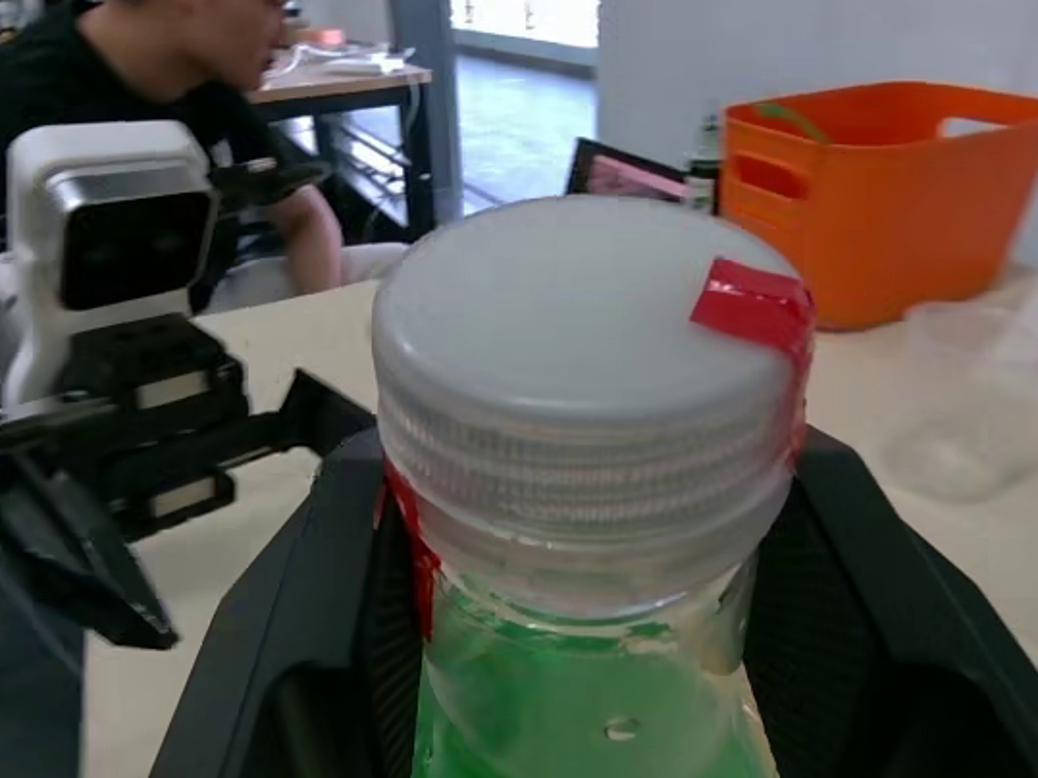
**Does a 0.015 meters opening suffice to grasp the cap across its width? (yes/no)**
no

**distance camera the cap**
0.056 meters or so.

